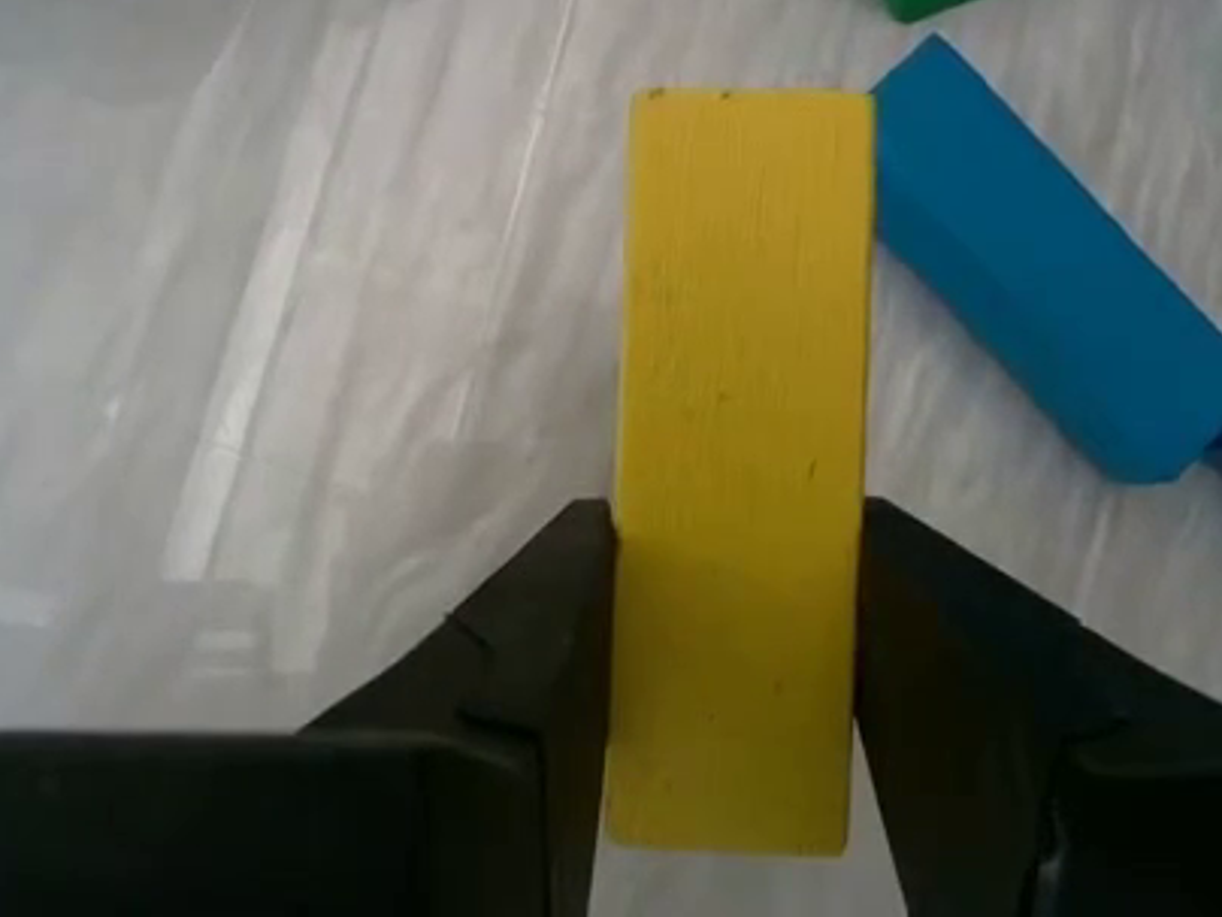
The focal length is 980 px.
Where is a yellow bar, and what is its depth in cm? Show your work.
Location: (745, 452)
Opposite edges: (721, 850), (757, 91)
Apparent span = √((757 - 721)² + (850 - 91)²) = 760 px
Physical span ≈ 7.4 cm
Depth = focal length × physical span / apparent span = 980 × 7.4 / 760 = 9.5 cm
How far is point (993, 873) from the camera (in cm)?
7.0
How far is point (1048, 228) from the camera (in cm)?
14.9
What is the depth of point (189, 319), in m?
0.142
